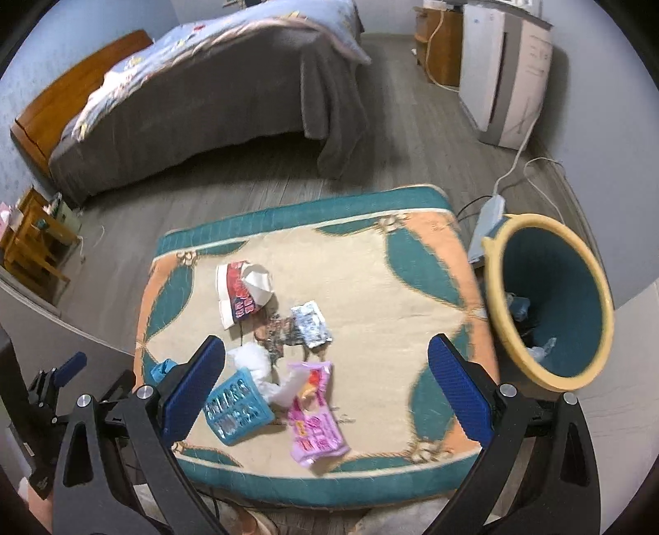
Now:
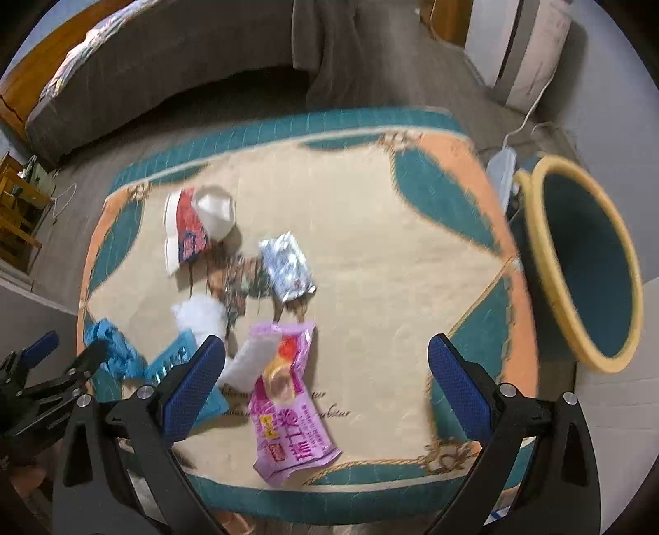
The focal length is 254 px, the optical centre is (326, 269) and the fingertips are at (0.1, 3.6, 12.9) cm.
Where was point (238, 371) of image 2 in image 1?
[281, 393]
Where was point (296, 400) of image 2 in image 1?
[320, 411]
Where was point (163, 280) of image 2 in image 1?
[218, 332]
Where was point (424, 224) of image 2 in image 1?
[406, 290]
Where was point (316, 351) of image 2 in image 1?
[332, 379]
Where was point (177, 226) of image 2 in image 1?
[228, 293]
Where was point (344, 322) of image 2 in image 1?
[350, 360]
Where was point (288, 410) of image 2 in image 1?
[314, 417]
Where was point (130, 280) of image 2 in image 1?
[186, 329]
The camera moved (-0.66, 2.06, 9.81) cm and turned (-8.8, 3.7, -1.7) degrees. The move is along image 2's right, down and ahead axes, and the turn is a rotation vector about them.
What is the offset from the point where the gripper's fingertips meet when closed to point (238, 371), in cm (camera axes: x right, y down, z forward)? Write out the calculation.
Match in image 1: (281, 393)
Lens distortion: too large to triangulate
Depth ~ 14.5 cm
Right of the camera ~ -5.6 cm
Down from the camera ~ 6.5 cm
Offset = (right, down, depth) - fingertips = (-5.6, 6.5, 14.5) - (0.1, 3.6, 12.9) = (-5.7, 2.9, 1.6) cm
Would closing now pinch that exact spot? no
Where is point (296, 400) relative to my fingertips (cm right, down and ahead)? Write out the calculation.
Match in image 1: (320, 411)
Lens distortion: too large to triangulate
Depth ~ 15.2 cm
Right of the camera ~ -2.0 cm
Down from the camera ~ 8.8 cm
Offset = (right, down, depth) - fingertips = (-2.0, 8.8, 15.2) - (0.1, 3.6, 12.9) = (-2.1, 5.2, 2.3) cm
Would closing now pinch that exact spot? no
